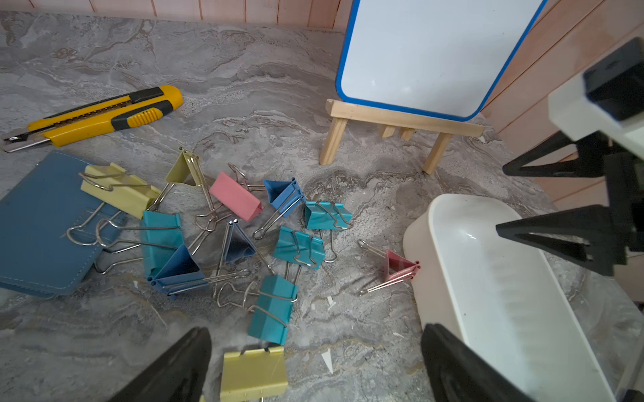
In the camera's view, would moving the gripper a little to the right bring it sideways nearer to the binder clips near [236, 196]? no
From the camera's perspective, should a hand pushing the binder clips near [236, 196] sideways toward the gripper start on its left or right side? left
